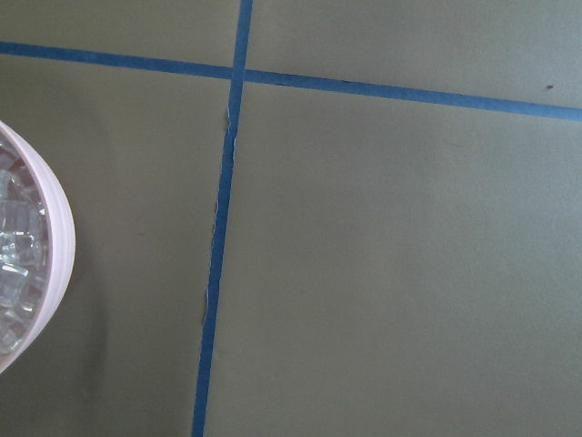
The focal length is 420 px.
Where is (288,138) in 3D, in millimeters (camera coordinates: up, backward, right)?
(64, -345, -3)

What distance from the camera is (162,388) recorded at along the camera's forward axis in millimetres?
340

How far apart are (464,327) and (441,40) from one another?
0.785ft

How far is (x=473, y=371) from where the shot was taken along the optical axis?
0.349 meters

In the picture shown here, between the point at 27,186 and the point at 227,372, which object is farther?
the point at 227,372

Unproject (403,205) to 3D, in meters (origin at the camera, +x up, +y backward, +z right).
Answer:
(0.010, -0.348, 0.092)

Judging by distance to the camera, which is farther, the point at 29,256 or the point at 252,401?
the point at 252,401

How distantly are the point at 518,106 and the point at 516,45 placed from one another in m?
0.051

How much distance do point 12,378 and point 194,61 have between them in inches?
11.60

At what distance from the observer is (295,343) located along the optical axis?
34.4cm

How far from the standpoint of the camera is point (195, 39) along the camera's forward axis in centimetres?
34.3

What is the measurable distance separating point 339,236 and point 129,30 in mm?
240

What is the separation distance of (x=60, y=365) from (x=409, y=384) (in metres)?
0.284

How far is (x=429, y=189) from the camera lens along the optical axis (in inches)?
13.74

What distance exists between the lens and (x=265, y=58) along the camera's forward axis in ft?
1.133

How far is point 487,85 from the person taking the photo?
351 mm

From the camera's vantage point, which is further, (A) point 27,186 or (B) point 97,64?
(B) point 97,64

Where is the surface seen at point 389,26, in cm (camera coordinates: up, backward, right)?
(15.8, -34.8, 8.1)

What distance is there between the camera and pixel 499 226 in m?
0.351

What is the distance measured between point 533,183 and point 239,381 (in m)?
0.293

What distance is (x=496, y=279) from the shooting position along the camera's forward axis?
13.79 inches
